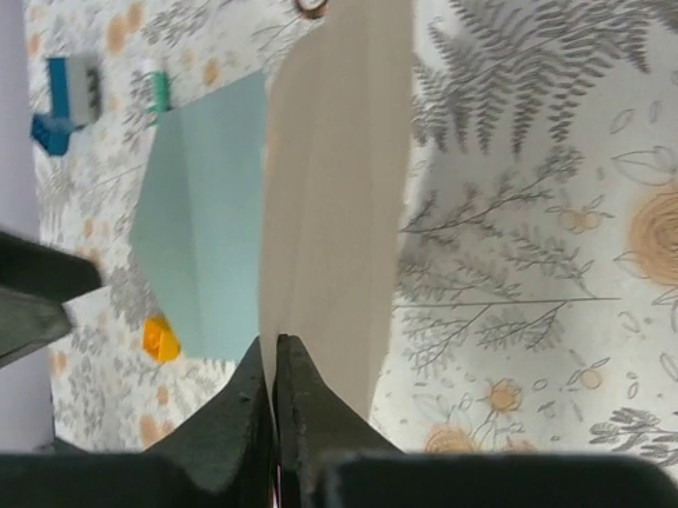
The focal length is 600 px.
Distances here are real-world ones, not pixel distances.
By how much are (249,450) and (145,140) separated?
0.528 meters

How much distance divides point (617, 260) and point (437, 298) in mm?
100

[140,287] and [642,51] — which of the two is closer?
[642,51]

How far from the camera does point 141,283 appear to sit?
0.582 meters

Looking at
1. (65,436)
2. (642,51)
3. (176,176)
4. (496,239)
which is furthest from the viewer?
(65,436)

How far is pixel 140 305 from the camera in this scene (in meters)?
0.588

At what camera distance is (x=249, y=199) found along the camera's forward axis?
1.504 feet

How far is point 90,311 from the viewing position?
66.7 cm

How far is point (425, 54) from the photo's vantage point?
13.72 inches

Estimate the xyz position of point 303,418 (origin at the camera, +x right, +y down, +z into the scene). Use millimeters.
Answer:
(-6, 25, 89)

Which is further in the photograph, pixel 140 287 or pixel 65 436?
pixel 65 436

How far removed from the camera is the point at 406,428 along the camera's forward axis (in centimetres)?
37.2

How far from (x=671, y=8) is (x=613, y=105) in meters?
0.043

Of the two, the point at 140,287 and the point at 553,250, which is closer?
the point at 553,250

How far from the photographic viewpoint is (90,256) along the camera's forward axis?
2.158 ft

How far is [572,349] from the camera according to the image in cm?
30.2

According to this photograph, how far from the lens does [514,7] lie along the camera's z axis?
1.026 ft

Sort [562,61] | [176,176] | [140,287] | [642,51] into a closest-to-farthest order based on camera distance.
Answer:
[642,51] → [562,61] → [176,176] → [140,287]

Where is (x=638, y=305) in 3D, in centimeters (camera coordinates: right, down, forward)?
(13.4, 2.4, 28.1)

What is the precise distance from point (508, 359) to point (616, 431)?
0.060 m

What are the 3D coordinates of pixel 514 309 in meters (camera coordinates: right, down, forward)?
(0.090, 0.029, 0.321)

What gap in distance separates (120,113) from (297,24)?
0.260 metres

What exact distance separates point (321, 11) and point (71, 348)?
20.99 inches
